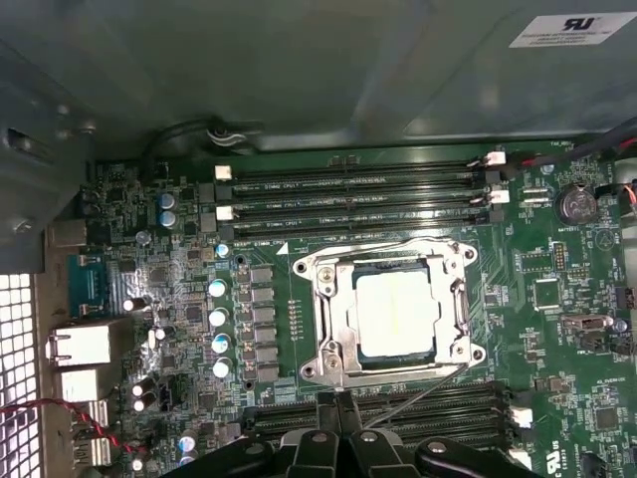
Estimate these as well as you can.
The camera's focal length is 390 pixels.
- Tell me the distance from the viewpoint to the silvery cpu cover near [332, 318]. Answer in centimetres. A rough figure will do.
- about 21 centimeters
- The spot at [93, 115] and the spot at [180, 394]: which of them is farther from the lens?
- the spot at [180, 394]
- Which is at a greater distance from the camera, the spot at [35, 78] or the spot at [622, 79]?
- the spot at [622, 79]
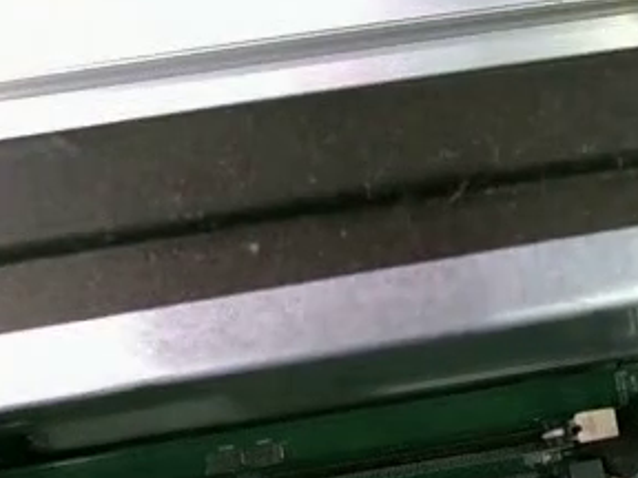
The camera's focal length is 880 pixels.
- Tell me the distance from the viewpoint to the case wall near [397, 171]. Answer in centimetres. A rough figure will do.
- about 6 centimeters
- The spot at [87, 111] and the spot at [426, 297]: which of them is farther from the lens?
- the spot at [87, 111]
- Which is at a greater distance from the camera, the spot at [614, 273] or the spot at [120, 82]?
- the spot at [120, 82]
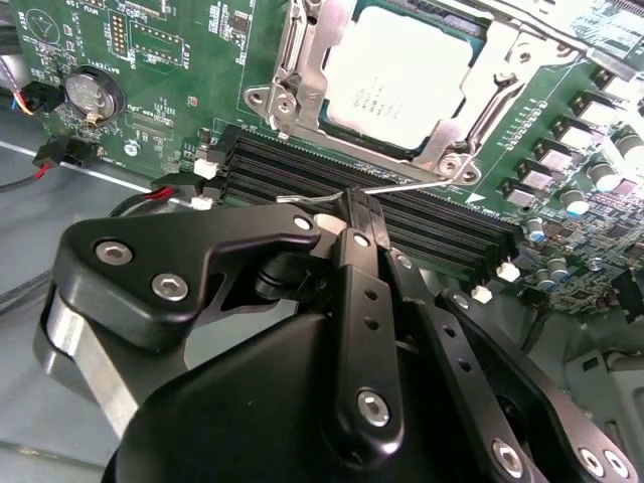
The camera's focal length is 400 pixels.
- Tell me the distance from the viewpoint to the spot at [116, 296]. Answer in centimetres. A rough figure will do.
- about 7 centimeters
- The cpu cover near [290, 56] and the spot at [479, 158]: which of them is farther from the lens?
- the spot at [479, 158]
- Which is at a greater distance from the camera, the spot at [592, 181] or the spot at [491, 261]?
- the spot at [491, 261]
